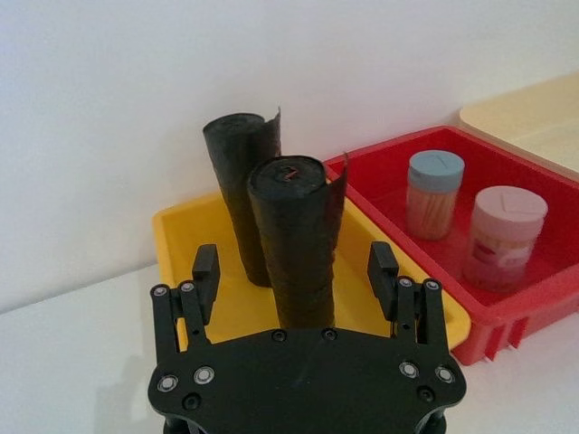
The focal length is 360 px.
1. How far is the point at 71,298 from where the picture was taken (cm)?
It's roughly 35.3cm from the lens.
2. How far is the yellow bin located at 176,231 to the point at 71,298 (cm)?
That's roughly 12.7cm.
3. Is distance camera to the point at 0,320 smaller than 20cm?
no
4. Which is the closer of the two, the point at 177,302 or the yellow bin located at 176,231?
The point at 177,302 is nearer.
5. Tell me how far into the scene the point at 424,143 sits, measured from the camera. (in cm)
Looks like 45.0cm.
